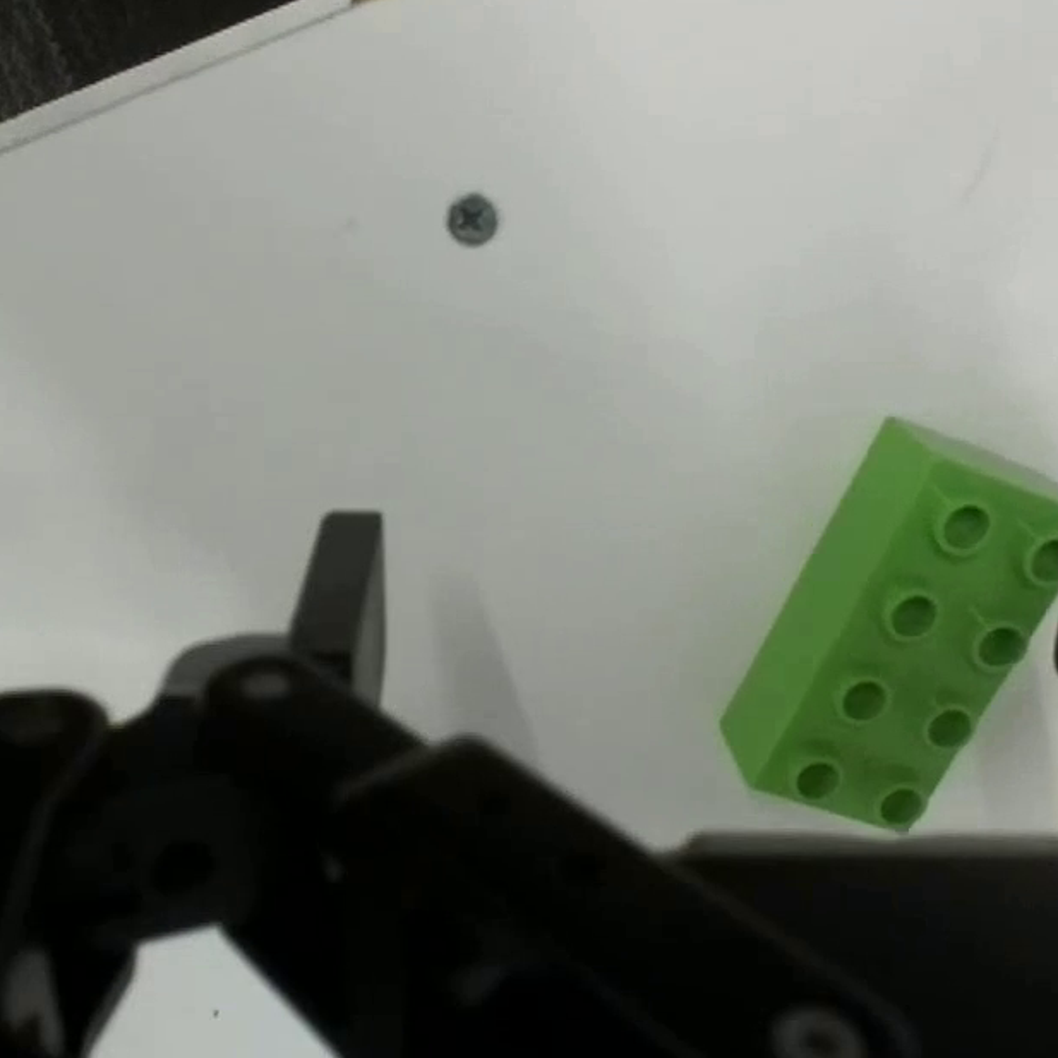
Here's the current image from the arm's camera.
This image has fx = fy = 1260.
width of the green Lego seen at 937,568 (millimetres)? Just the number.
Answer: 37
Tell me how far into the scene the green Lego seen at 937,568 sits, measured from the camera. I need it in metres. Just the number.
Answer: 0.198
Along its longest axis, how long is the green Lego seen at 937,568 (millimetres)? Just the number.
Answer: 65
